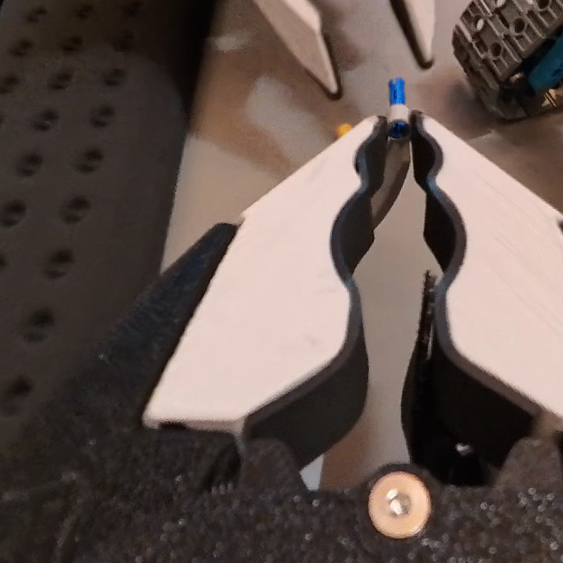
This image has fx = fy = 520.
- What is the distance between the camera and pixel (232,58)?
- 0.251 m
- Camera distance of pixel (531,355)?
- 0.068 m
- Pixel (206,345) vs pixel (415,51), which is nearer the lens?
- Pixel (206,345)
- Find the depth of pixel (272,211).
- 0.100 m
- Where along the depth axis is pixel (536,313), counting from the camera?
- 0.073 m
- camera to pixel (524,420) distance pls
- 0.064 m
